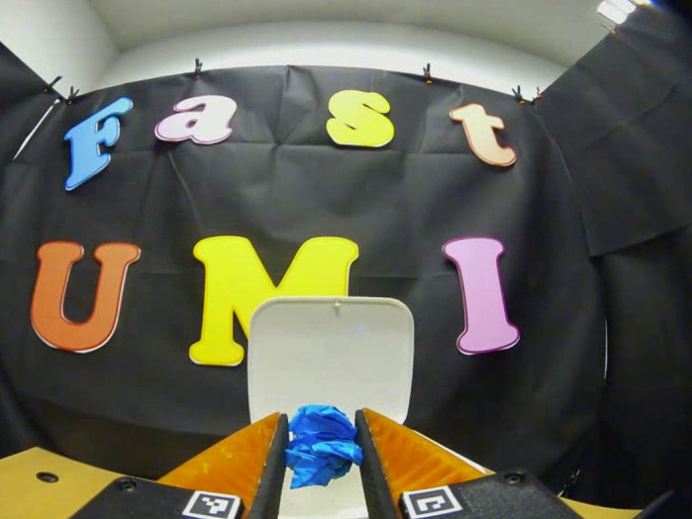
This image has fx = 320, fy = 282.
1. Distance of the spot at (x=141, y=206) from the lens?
0.577 metres.
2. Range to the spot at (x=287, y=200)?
0.667 metres.
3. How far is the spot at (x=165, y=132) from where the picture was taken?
0.645 metres.
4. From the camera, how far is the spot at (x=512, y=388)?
0.589 metres.
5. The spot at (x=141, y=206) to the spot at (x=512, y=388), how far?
0.944 metres.
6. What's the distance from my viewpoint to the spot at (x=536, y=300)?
0.644 metres.
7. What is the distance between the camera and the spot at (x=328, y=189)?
0.703 metres.
